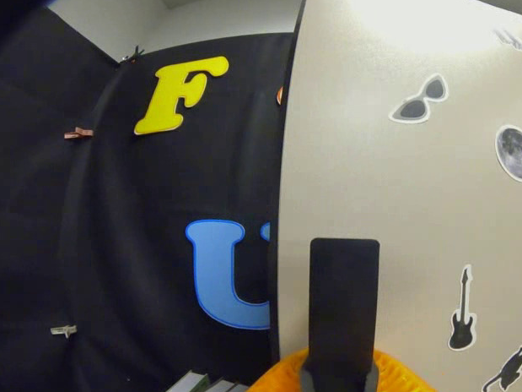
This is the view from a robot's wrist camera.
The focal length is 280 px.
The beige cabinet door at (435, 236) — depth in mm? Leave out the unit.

143

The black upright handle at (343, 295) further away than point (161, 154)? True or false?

False.

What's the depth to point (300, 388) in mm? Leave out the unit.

88

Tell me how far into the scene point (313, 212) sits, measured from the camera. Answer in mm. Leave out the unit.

167

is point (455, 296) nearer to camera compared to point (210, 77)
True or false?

True.

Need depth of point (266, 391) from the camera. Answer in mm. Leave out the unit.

90

